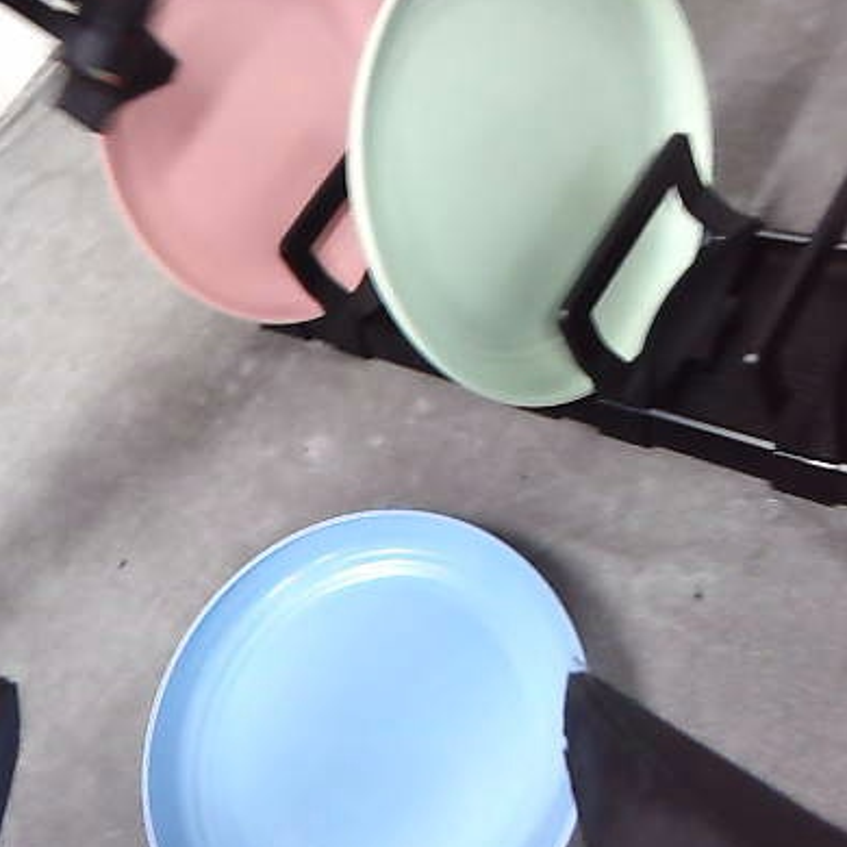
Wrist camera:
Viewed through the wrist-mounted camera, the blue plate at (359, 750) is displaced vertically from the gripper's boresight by 19 centimeters down.
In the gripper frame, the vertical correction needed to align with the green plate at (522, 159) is 5 centimeters up.
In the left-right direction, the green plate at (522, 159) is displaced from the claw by 10 centimeters right.
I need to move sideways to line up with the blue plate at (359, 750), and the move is 3 centimeters right.
